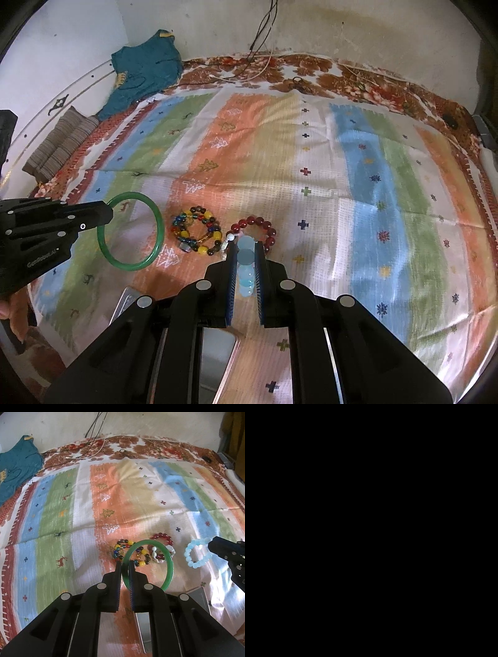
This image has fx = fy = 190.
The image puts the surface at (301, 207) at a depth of 294 mm.
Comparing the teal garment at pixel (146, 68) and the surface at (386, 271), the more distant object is the teal garment at pixel (146, 68).
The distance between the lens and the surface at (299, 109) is 463 mm.
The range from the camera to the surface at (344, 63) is 608 mm.
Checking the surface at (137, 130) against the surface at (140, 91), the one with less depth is the surface at (137, 130).
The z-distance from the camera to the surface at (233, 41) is 697 mm.
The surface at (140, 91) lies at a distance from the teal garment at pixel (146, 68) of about 166 mm.
